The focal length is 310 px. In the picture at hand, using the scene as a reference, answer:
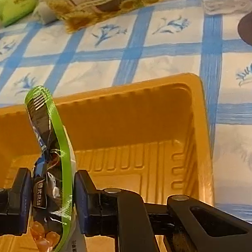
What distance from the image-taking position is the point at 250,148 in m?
0.295

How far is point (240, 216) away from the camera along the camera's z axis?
0.258 metres

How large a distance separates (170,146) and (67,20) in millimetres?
319

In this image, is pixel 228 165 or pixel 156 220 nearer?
pixel 156 220

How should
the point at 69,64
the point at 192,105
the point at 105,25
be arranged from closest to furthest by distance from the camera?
1. the point at 192,105
2. the point at 69,64
3. the point at 105,25

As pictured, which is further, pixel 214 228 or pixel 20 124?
pixel 20 124

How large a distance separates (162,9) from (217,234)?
46.3cm

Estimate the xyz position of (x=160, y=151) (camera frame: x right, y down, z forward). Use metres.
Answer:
(0.037, 0.027, 0.327)

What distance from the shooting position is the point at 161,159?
32.1 centimetres

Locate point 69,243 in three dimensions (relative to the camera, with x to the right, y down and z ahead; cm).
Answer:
(-2.3, 5.2, 12.8)

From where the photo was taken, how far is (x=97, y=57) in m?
0.467

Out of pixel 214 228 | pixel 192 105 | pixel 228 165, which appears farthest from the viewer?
pixel 228 165

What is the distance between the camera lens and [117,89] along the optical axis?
12.20 inches

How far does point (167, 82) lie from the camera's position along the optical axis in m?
0.294

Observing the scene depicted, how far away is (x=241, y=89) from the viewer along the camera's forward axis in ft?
1.120

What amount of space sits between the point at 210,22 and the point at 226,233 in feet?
1.321

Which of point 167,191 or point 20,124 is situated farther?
point 20,124

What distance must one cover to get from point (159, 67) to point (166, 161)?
14.4 cm

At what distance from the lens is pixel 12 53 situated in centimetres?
55.3

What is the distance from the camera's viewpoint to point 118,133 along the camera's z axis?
0.337 m

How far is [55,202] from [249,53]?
331mm

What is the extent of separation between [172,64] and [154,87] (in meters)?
0.120

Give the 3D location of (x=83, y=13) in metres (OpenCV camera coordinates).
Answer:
(-0.069, -0.194, 0.511)
